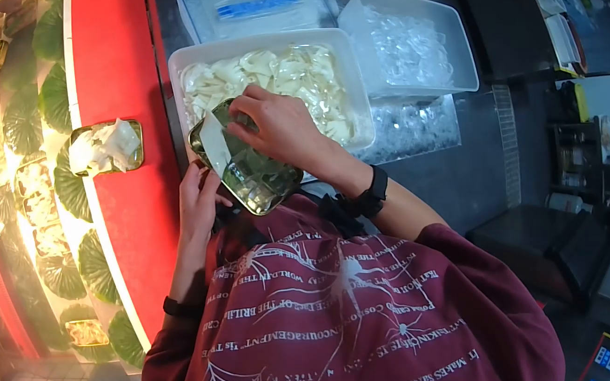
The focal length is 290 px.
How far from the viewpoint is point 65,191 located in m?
0.59

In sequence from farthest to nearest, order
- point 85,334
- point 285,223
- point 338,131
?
1. point 85,334
2. point 338,131
3. point 285,223

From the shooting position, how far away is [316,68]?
554mm

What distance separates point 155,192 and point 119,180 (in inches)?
3.34

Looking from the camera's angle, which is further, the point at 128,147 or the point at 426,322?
the point at 128,147

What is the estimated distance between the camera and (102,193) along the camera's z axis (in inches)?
19.88

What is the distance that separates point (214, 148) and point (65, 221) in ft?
1.95

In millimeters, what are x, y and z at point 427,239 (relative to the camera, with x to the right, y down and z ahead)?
(161, 61, 342)

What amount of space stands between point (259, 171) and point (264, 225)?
0.09 m

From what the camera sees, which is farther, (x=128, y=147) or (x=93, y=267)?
(x=93, y=267)

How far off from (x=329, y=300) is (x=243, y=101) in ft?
0.85

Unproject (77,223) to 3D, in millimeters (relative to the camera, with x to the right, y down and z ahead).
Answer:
(-628, 90, 610)

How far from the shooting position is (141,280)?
1.787 ft

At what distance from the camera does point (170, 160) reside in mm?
550

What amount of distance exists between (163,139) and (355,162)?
0.41m

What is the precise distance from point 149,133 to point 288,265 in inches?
16.98

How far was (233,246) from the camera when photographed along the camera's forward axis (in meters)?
0.44

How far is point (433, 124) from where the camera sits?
74.3 centimetres

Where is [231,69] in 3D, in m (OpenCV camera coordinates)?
(-0.132, -0.235, 0.506)

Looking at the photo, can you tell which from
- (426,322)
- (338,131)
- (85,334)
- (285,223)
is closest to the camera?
(426,322)

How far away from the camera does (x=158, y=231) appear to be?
55.2 cm

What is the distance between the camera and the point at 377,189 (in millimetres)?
359

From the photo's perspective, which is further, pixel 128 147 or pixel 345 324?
pixel 128 147
